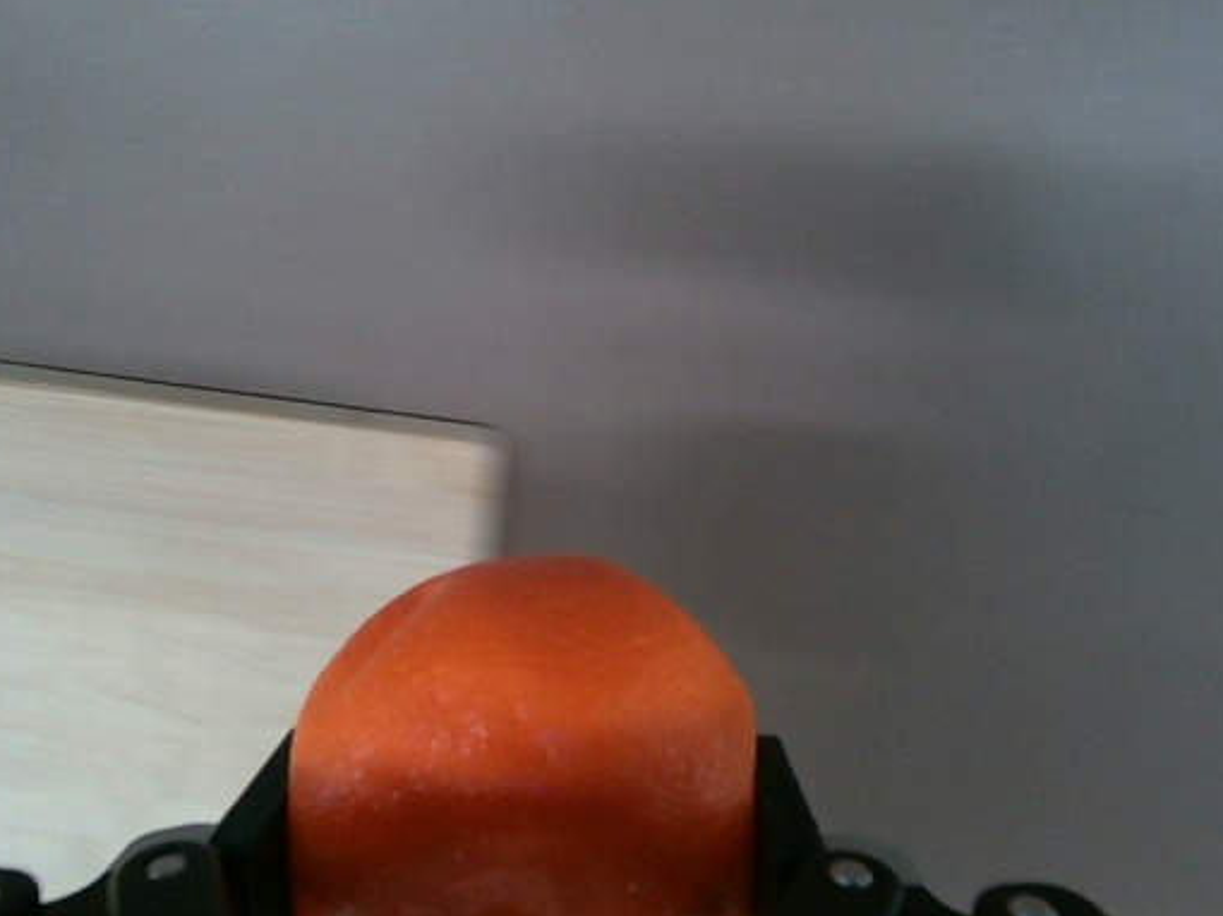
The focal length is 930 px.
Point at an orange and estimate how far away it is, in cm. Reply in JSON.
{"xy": [523, 770], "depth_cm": 11.9}
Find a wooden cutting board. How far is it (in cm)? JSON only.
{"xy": [92, 583], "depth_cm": 27.9}
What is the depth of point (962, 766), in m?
0.32
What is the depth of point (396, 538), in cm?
27.3
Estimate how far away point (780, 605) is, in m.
0.29
